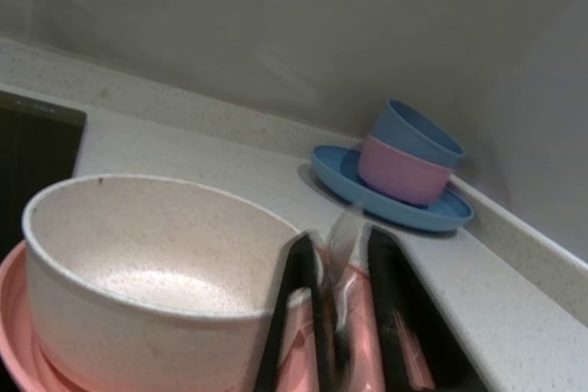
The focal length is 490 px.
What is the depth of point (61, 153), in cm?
38.1
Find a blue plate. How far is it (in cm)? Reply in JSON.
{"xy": [350, 188], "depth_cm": 52.6}
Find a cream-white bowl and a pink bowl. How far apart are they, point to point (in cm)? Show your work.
Cream-white bowl: pixel (156, 249), depth ≈ 23.5 cm
Pink bowl: pixel (400, 175), depth ≈ 58.1 cm
Difference across the image ≈ 20.6 cm
Depth difference = 58.1 - 23.5 = 34.6 cm
Total distance = √(difference across the image² + depth difference²) = √(20.6² + 34.6²) = 40.3 cm
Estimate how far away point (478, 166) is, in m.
0.655
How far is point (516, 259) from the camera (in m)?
0.548
